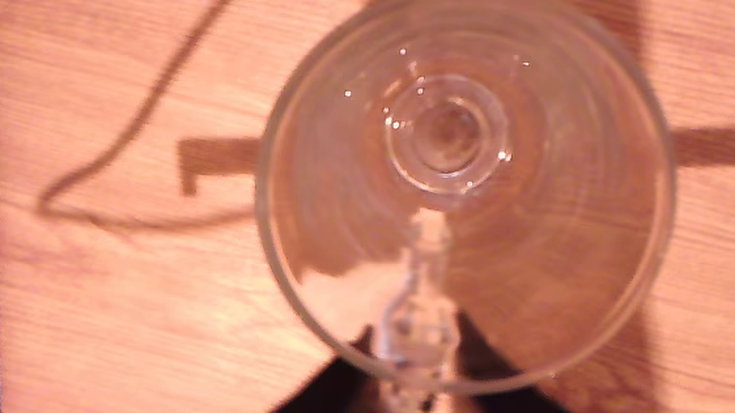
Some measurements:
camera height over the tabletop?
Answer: 20.1 cm
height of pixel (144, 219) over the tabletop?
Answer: 0.0 cm
